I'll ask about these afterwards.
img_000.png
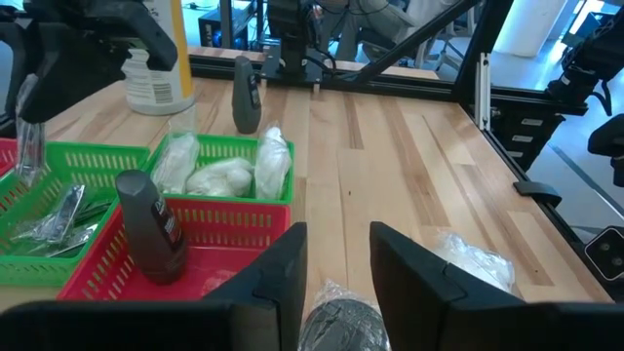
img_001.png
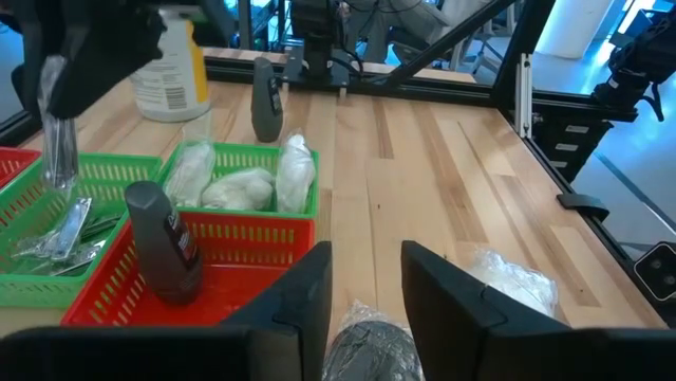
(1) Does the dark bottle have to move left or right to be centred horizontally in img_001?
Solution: right
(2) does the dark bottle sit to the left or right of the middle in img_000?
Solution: left
